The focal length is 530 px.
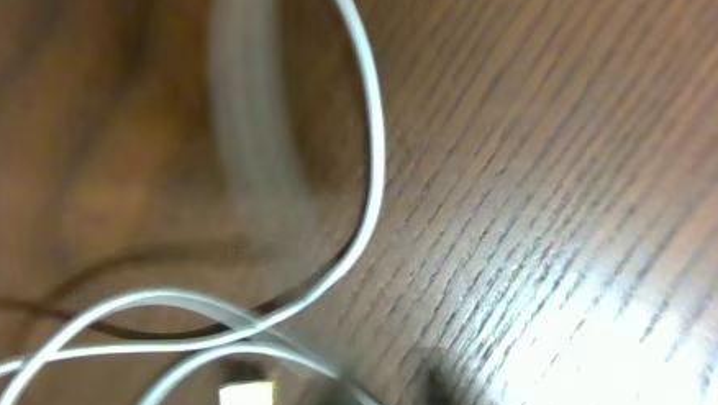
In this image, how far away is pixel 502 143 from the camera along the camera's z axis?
129 millimetres

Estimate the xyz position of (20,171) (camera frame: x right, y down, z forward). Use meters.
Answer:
(-0.086, -0.008, 0.136)

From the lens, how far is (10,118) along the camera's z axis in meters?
0.133

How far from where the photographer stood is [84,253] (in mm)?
141

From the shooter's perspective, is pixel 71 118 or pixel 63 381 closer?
pixel 71 118

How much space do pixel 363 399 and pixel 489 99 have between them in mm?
88

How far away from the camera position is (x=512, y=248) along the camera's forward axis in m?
0.135

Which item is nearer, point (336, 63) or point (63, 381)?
point (336, 63)

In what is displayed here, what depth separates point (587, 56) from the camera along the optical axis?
12.2 centimetres

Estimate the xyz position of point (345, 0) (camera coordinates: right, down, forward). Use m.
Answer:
(-0.003, -0.046, 0.121)

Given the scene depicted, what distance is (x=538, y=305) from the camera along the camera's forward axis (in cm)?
13.8

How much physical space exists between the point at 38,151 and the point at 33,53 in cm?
2.4

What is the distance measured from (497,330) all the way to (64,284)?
4.59 inches

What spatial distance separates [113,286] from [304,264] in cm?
5.2

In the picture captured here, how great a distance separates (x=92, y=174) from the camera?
0.135m

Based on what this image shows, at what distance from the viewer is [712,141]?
12.6cm

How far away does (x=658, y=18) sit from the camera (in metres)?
0.119

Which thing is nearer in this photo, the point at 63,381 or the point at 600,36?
the point at 600,36

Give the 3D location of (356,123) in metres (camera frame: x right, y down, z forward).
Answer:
(0.000, -0.019, 0.128)

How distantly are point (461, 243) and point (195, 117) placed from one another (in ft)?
0.239
